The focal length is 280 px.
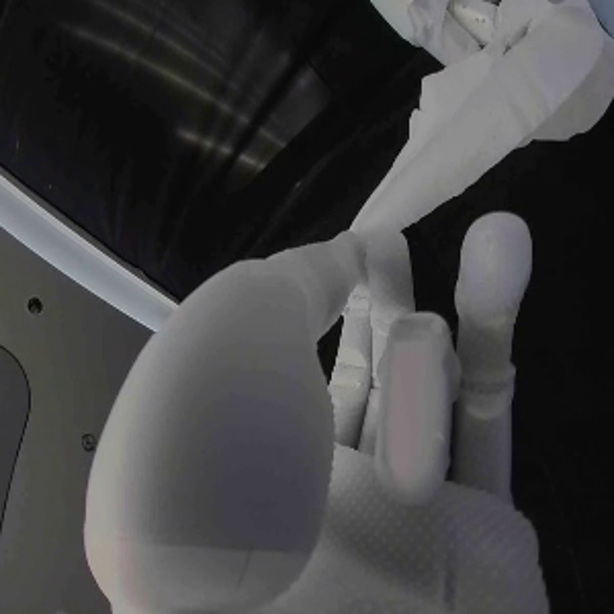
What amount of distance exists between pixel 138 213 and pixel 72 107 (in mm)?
501

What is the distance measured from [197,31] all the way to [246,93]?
26.8 cm

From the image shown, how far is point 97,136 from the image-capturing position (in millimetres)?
880

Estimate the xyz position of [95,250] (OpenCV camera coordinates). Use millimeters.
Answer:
(-1080, -238, 1163)

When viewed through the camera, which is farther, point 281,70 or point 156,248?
point 156,248

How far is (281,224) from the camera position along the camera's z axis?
4.041 feet

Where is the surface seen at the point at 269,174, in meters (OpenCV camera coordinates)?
(-0.160, -0.454, 1.135)

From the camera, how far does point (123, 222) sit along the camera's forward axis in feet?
3.787

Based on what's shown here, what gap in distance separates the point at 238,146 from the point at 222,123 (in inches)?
4.00

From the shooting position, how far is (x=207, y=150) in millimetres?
1036

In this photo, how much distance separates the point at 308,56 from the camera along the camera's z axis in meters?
0.932

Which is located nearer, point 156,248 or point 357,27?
point 357,27

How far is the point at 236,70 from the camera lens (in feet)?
2.922

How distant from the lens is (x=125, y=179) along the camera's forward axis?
40.36 inches

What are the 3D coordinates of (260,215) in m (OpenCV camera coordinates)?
(-0.210, -0.337, 1.243)

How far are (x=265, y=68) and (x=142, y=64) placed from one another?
1.538 feet

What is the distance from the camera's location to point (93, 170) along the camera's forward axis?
0.959 metres

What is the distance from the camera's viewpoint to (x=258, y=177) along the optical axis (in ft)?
3.727

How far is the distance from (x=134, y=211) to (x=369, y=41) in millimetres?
1191

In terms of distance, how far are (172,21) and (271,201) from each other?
720mm
